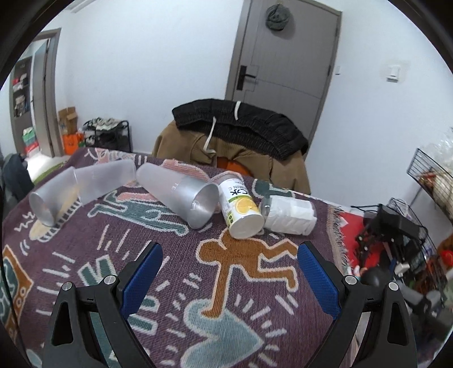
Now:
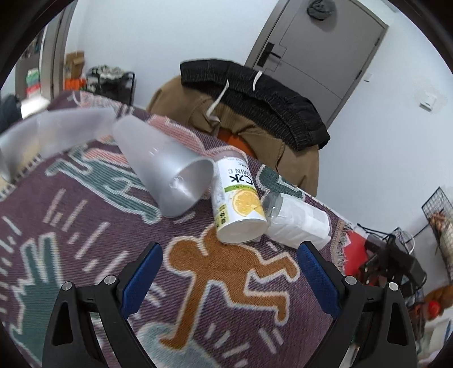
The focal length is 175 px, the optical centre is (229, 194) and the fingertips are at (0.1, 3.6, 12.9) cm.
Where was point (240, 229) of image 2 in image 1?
[246, 226]
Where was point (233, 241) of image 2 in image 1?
[243, 236]
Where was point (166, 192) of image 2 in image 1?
[189, 213]
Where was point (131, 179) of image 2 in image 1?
[160, 209]
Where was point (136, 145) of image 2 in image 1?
[159, 185]
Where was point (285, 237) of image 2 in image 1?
[280, 225]
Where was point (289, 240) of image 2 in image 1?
[285, 227]
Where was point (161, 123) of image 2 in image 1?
[172, 165]
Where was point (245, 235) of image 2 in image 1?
[250, 231]
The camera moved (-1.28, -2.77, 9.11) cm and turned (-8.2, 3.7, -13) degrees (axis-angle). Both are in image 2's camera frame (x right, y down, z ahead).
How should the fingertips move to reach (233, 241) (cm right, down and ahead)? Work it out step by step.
Same point in image 1: (243, 236)
Lens distortion: small
With the camera's turn undone = (243, 236) rotated by (8.2, -3.7, 13) degrees = (225, 211)
Parallax in y = 211 − 241 = -30 px
Pixels from centre = 211 − 194 = 17 px
Depth = (focal length × move down − pixels from centre × move ahead) / parallax = (175 × (-2.77) − 17 × 9.11) / (-30) = (-484.75 − 154.87) / (-30) = -639.62 / (-30) = 21.3 cm
Right of the camera = (x − centre x) × depth / focal length = (233 − 229) × 21.3 / 175 = 0.5 cm
Down from the camera = (y − centre y) × depth / focal length = (241 − 194) × 21.3 / 175 = 5.7 cm
From the fingertips = (right, down, depth) − fingertips = (0.5, 5.7, 21.3) − (0.1, 3.6, 12.9) = (0.4, 2.1, 8.4) cm
Between the fingers? no
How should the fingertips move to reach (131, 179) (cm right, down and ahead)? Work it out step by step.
Same point in image 1: (160, 209)
Lens distortion: too large to triangulate
Depth ≈ 22.5 cm
Right of the camera ≈ -14.2 cm
Down from the camera ≈ -2.2 cm
From the fingertips = (right, down, depth) − fingertips = (-14.2, -2.2, 22.5) − (0.1, 3.6, 12.9) = (-14.3, -5.8, 9.6) cm
Between the fingers? no
